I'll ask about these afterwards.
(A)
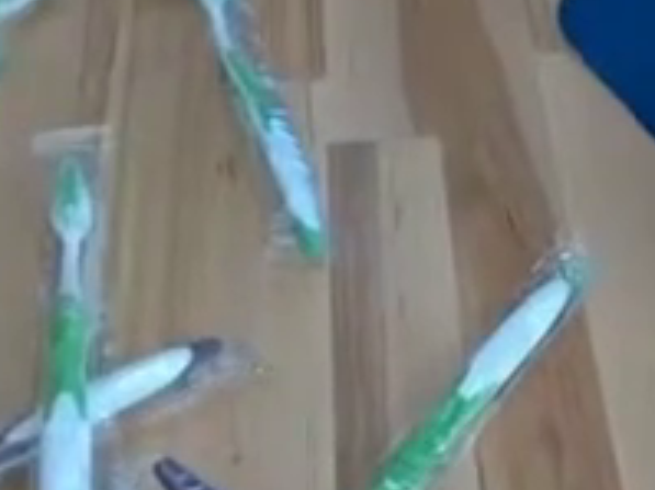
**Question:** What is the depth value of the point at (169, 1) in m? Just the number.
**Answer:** 0.504

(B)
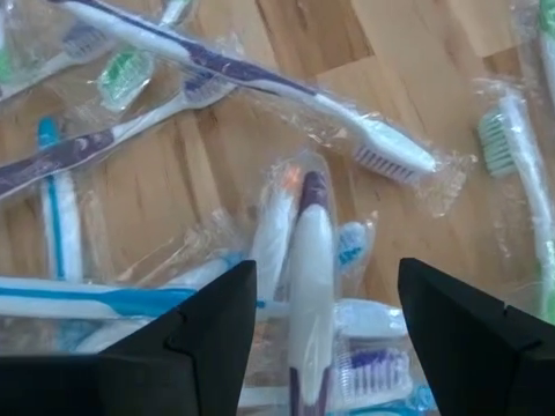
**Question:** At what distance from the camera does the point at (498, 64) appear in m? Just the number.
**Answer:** 0.158

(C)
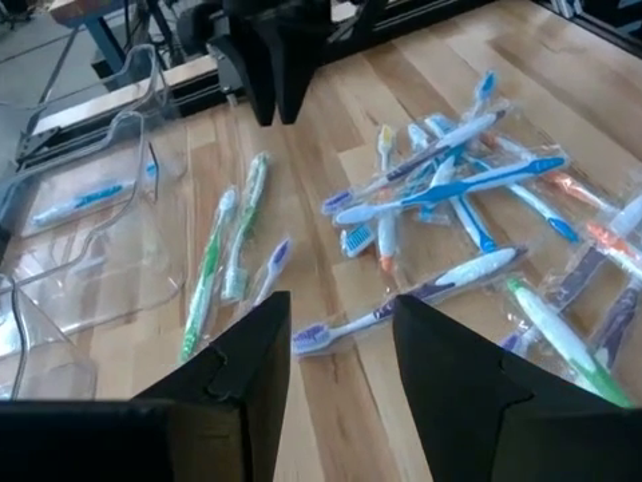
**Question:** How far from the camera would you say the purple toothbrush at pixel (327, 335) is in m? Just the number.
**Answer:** 0.316

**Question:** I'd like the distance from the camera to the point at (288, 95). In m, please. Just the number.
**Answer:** 0.328

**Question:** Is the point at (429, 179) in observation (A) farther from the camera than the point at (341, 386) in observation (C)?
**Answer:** yes

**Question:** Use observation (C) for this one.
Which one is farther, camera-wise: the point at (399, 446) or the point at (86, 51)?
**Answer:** point at (86, 51)

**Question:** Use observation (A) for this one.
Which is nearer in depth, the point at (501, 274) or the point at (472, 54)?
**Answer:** point at (501, 274)

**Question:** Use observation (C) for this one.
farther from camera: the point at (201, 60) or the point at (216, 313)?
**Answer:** point at (201, 60)

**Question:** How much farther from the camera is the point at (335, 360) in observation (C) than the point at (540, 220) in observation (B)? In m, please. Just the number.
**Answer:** 0.174

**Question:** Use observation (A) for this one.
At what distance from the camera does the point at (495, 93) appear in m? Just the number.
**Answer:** 0.444

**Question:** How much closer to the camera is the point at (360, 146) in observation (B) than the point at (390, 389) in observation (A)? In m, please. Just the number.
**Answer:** 0.207

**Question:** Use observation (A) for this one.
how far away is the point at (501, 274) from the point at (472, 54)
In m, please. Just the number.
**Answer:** 0.125

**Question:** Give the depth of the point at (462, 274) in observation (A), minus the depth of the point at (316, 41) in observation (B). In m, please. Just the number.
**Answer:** 0.207

